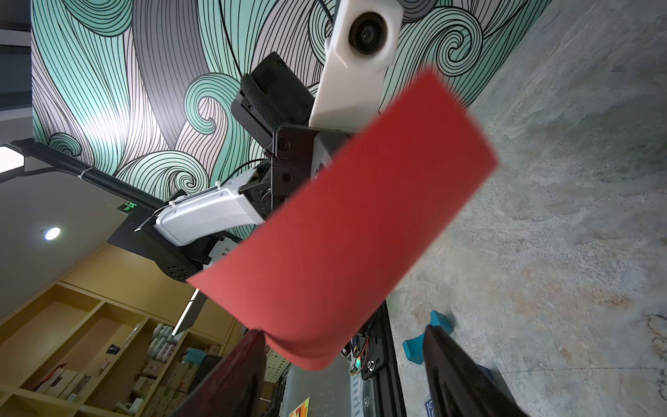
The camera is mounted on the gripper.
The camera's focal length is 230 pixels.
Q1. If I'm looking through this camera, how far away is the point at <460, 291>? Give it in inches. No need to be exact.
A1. 14 in.

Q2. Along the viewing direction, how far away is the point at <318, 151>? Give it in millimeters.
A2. 168 mm.

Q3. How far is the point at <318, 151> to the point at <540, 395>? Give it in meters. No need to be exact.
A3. 0.29 m.

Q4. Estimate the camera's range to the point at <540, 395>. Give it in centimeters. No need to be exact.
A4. 22 cm.

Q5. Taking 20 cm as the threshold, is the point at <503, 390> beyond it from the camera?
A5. Yep.

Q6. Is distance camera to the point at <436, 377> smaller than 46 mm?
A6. Nope.

